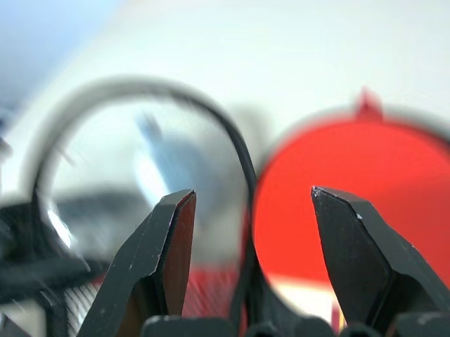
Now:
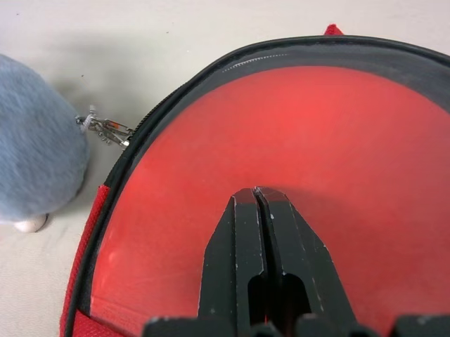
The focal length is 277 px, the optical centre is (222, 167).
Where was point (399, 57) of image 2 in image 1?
[407, 125]
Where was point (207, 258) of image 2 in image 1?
on the gripper
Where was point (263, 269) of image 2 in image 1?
on the gripper
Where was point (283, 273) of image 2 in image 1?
on the gripper
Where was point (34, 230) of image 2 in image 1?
hidden
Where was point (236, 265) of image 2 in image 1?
on the gripper
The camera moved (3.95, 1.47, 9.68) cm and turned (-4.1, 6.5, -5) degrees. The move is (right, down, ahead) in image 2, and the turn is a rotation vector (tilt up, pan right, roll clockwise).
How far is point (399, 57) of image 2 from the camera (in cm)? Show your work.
Match in image 1: (407, 125)
Lens distortion: small
Corrected for the turn = (407, 125) rotated by (4.1, -6.5, 5) degrees = (370, 122)
Parallax in y = 122 - 57 = 65 px
Pixels from centre = 122 - 167 = -45 px
Depth = (focal length * move down - pixels from centre * move ahead) / parallax = (277 * 1.47 - (-45) * 9.68) / 65 = (407.19 - (-435.6)) / 65 = 842.79 / 65 = 13.0 cm
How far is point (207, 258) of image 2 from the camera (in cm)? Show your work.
Match in image 1: it moves with the camera, so can't triangulate
Estimated depth ~ 6.3 cm
